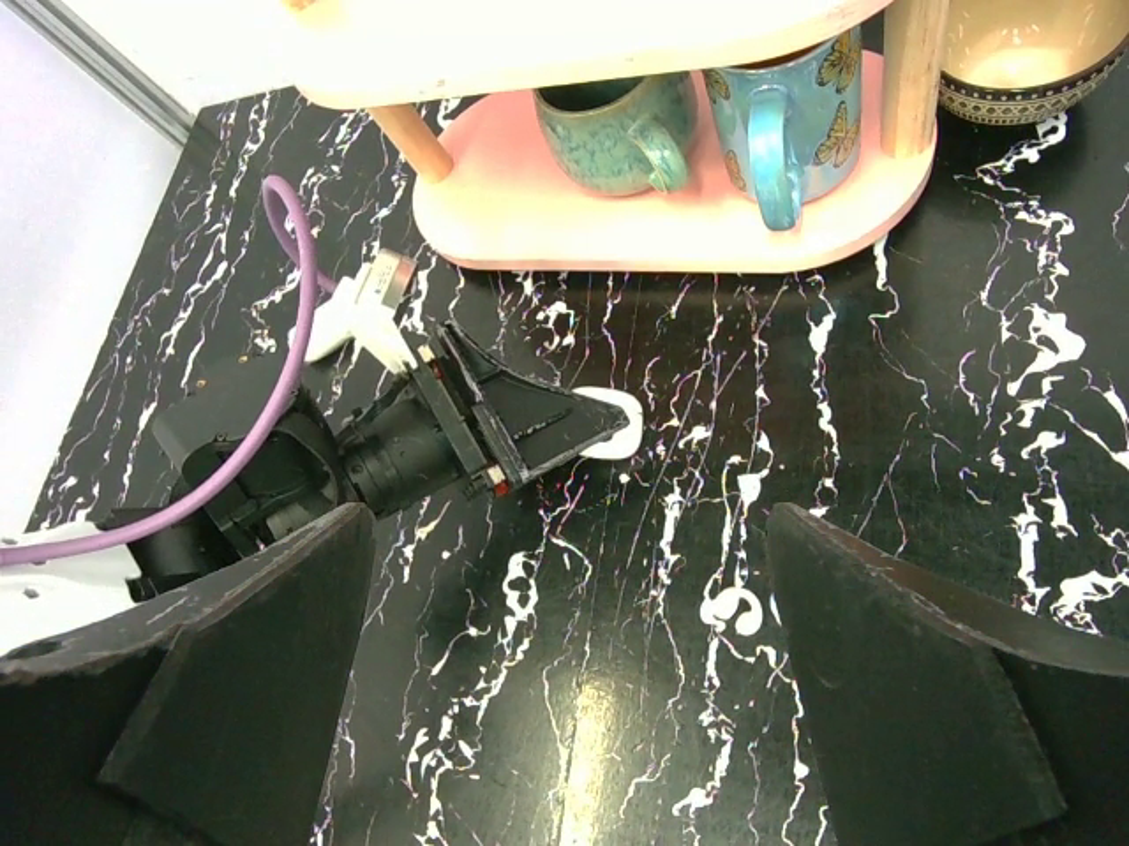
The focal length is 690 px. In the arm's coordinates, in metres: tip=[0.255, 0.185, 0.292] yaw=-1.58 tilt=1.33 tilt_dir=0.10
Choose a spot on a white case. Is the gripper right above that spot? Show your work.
White case: pixel (630, 434)
Spot straight below the gripper: (767, 659)
Error right in the image ≈ -0.069 m
Error up in the image ≈ 0.144 m
Image right, in the arm's axes = (cos(yaw), sin(yaw)) = (cos(-1.58), sin(-1.58)) = (-0.009, -1.000)
Image up, in the arm's axes = (-sin(yaw), cos(yaw)) = (1.000, -0.009)
Move = error right * image right + error up * image up = -0.069 * (-0.009, -1.000) + 0.144 * (1.000, -0.009) = (0.145, 0.068) m
Goal = tip + move = (0.255, 0.185) + (0.145, 0.068) = (0.400, 0.253) m
Length of the move = sqrt(0.145^2 + 0.068^2) = 0.160 m
Lined up (within 0.02 m)? 0.160 >= 0.02, so no
